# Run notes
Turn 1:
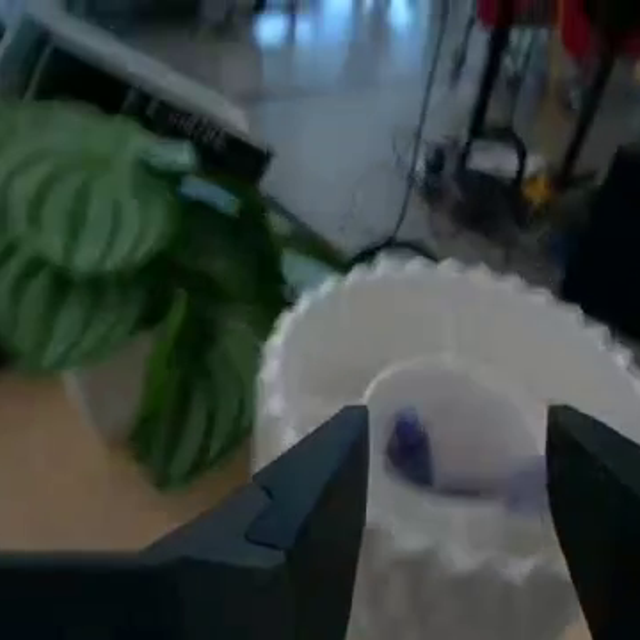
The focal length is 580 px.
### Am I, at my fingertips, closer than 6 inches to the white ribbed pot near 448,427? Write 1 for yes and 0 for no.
1

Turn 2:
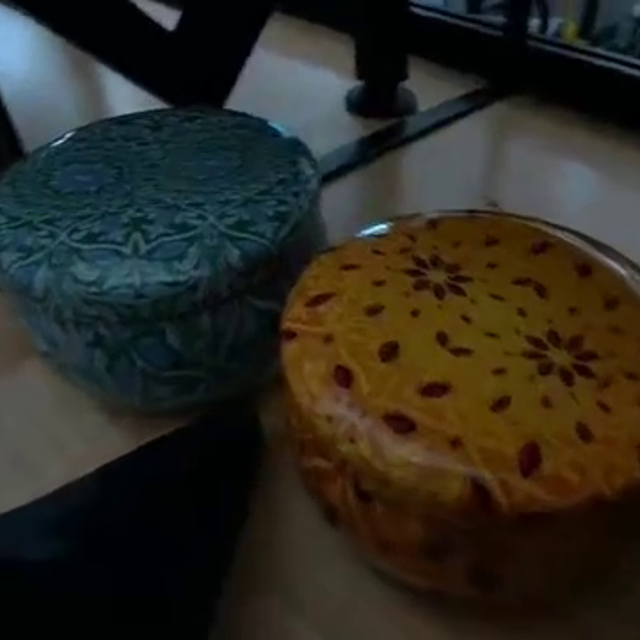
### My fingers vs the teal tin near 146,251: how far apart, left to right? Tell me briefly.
Estimate: 2.1 inches left.

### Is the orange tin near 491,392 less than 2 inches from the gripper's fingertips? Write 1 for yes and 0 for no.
1

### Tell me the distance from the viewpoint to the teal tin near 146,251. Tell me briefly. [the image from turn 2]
The camera is 3.9 inches from the teal tin near 146,251.

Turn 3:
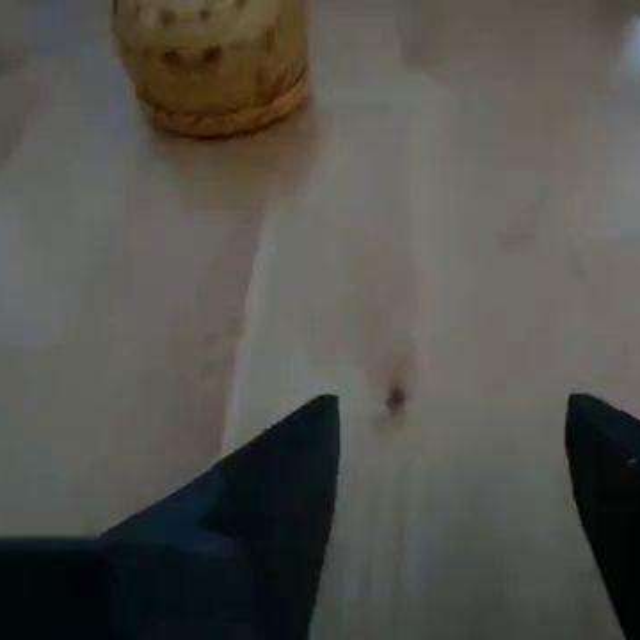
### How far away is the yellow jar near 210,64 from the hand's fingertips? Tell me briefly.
Estimated at 5.6 inches.

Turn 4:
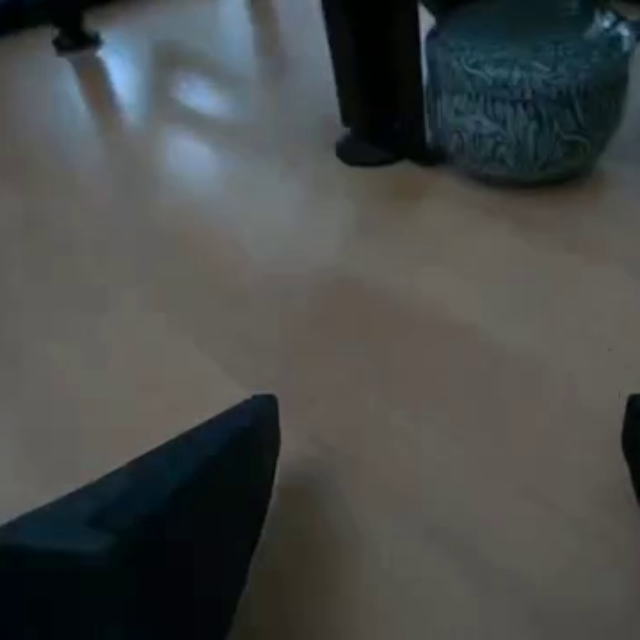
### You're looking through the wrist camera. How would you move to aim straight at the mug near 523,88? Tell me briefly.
0.9 inches right and 2.4 inches up.

